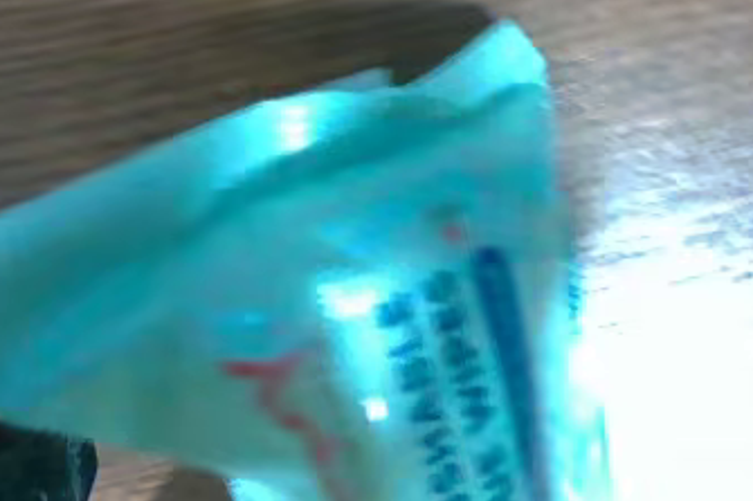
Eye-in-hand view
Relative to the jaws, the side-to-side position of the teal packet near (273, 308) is 1.7 cm to the left.
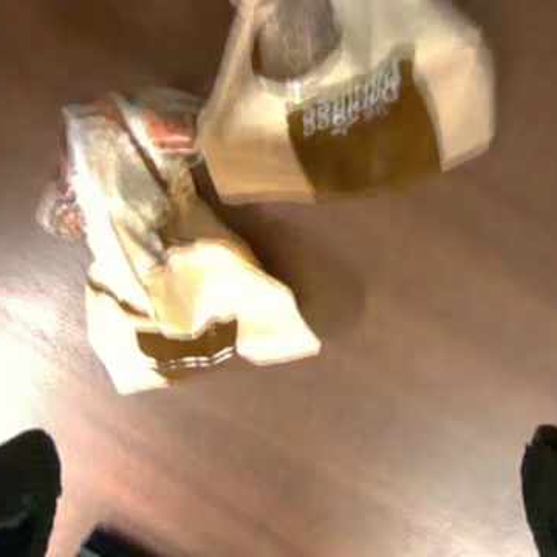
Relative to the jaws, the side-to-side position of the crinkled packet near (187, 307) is 6.6 cm to the left.
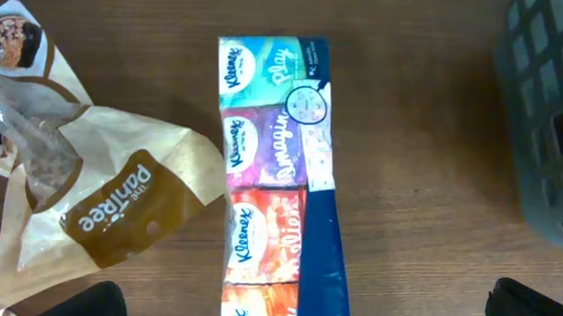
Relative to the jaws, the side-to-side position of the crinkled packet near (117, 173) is 12.3 cm to the left.
